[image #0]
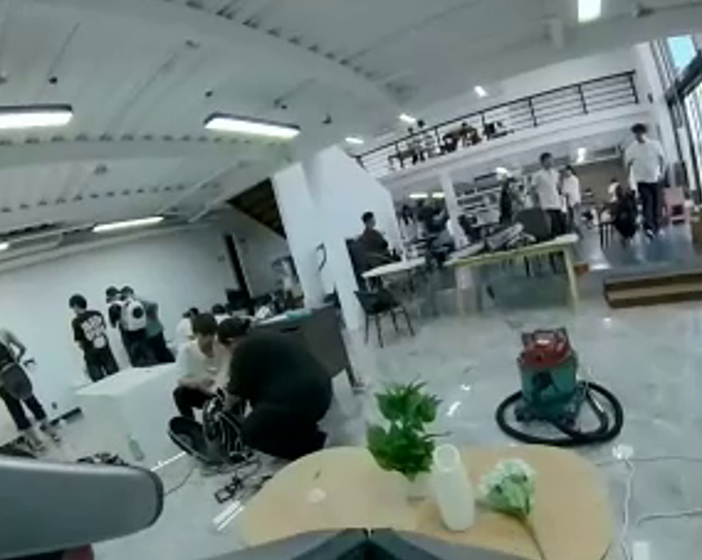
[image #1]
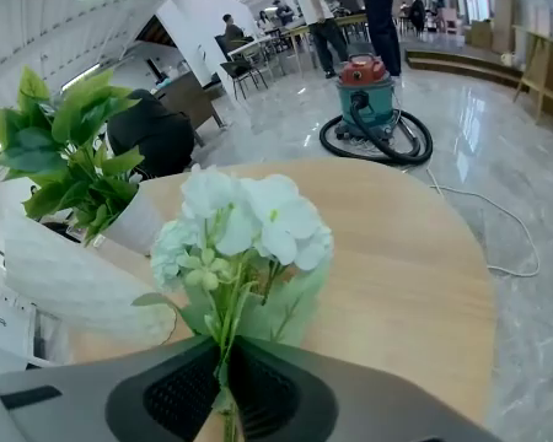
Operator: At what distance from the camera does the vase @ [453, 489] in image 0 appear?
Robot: ~0.68 m
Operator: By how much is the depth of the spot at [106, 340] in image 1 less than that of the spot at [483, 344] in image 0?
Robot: 3.04 m
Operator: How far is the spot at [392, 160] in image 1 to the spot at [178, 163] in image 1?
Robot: ~1.51 m
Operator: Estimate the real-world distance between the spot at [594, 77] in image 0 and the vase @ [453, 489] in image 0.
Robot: ~8.02 m
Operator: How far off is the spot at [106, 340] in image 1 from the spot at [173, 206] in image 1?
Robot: ~0.29 m
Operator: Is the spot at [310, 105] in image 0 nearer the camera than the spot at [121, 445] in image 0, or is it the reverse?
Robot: the spot at [121, 445] in image 0
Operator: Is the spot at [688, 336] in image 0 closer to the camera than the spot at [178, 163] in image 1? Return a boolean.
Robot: false
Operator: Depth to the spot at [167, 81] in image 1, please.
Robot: ~1.43 m
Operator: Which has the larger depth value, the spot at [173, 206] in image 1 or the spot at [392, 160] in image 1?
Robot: the spot at [392, 160] in image 1
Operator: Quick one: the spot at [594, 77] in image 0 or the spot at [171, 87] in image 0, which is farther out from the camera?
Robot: the spot at [594, 77] in image 0
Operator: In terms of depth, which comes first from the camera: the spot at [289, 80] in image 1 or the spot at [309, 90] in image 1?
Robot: the spot at [309, 90] in image 1
